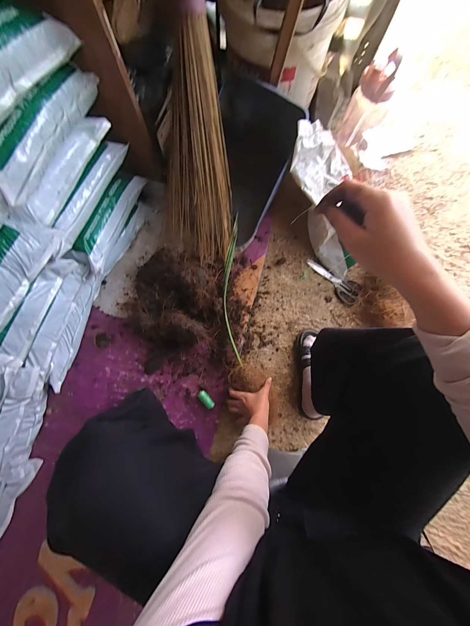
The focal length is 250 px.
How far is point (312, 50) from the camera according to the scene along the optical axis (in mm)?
623

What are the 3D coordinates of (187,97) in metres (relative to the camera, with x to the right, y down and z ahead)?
(-0.104, -0.468, 0.548)

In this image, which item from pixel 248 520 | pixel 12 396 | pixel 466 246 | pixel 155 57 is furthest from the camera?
pixel 466 246

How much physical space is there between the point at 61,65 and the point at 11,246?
0.34 metres

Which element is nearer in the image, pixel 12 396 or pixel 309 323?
pixel 12 396

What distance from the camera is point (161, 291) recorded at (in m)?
0.74

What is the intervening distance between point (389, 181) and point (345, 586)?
1119 millimetres

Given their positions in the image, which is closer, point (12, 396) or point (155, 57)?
point (12, 396)

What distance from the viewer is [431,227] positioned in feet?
2.85

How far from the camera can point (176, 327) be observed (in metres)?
0.69

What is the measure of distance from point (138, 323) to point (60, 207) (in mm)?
334

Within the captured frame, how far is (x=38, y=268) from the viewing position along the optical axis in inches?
21.03

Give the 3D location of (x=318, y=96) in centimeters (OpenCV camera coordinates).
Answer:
(25.5, -66.1, 77.1)

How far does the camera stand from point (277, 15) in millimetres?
546

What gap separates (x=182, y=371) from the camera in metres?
0.74

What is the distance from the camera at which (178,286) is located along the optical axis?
72.0 cm

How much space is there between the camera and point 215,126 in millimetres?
606

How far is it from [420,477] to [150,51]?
107.4cm

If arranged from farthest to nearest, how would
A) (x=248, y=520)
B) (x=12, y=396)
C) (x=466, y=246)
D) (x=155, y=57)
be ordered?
(x=466, y=246)
(x=155, y=57)
(x=12, y=396)
(x=248, y=520)

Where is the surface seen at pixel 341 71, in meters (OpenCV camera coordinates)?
(0.373, -0.848, 0.885)

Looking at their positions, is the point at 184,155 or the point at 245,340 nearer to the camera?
the point at 184,155

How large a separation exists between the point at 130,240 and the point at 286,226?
20.33 inches

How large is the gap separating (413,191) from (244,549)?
1.12 meters
